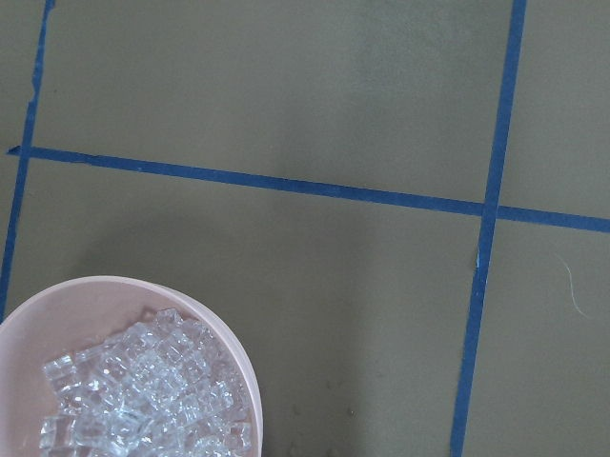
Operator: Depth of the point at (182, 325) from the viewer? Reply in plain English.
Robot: Looks like 34.1 cm.
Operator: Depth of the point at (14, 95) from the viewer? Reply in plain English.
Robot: Looks like 40.3 cm.
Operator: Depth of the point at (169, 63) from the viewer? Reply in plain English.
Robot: Looks like 38.2 cm.
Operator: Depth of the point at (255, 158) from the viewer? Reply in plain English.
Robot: Looks like 36.7 cm.
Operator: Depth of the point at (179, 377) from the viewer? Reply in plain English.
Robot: Looks like 32.3 cm.
